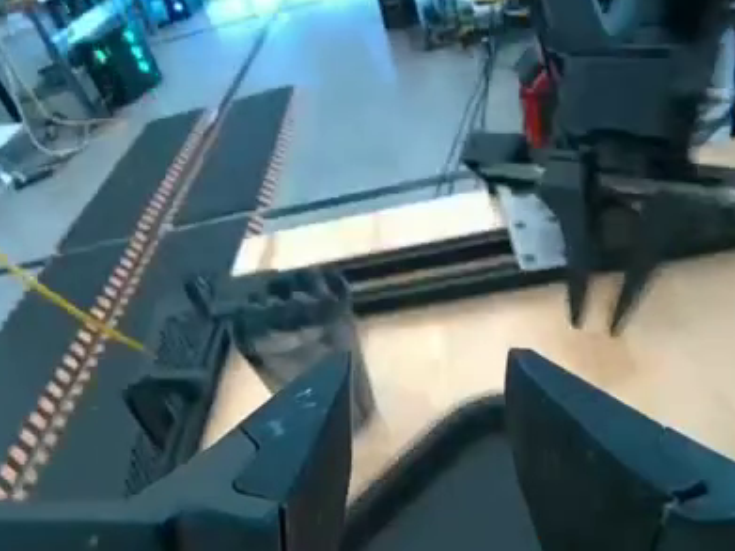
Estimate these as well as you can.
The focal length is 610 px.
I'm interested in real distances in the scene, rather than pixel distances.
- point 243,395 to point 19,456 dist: 1.66 metres
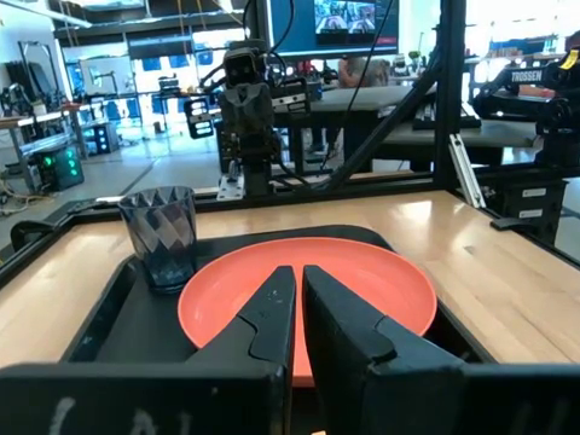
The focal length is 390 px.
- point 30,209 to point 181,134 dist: 2.56 metres
